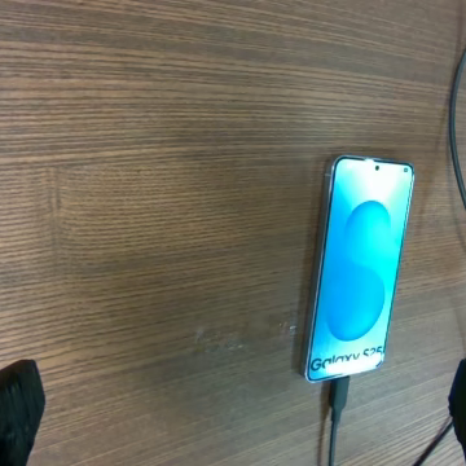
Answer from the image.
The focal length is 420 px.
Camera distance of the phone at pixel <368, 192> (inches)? Approximately 10.3 inches.
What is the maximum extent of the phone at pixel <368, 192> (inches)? Approximately 5.7 inches.
